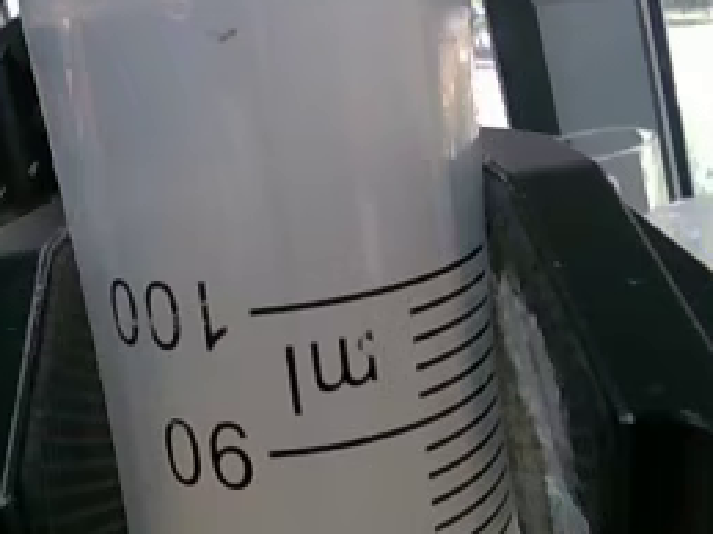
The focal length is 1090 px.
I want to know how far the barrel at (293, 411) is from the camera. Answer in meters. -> The barrel at (293, 411) sits about 0.080 meters away.
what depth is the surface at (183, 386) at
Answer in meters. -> 0.080 meters.
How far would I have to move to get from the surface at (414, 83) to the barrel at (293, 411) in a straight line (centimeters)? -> 2.5 centimeters or so.
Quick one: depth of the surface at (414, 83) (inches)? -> Close to 3.1 inches.
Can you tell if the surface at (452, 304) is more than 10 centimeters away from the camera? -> no
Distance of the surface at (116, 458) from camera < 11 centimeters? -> yes
